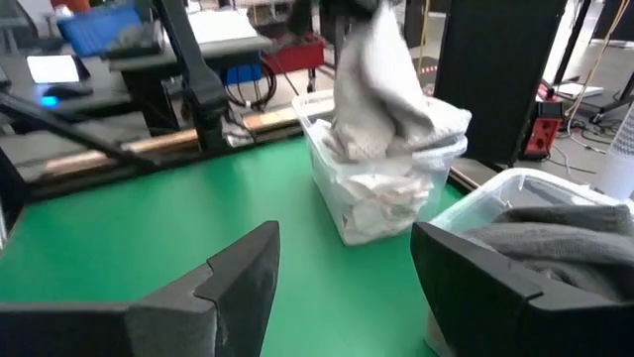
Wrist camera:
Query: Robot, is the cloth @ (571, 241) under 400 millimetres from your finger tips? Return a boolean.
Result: True
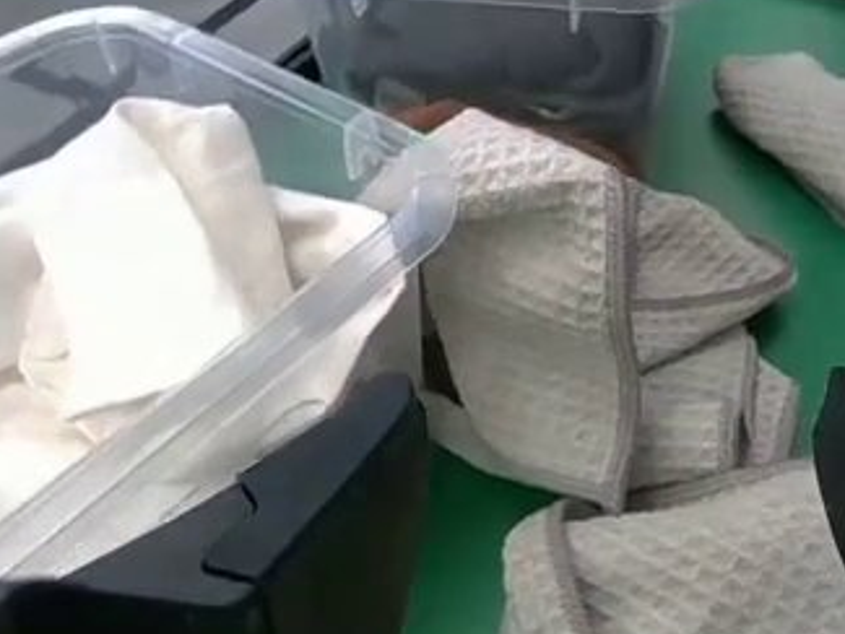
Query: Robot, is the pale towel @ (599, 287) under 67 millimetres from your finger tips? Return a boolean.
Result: False
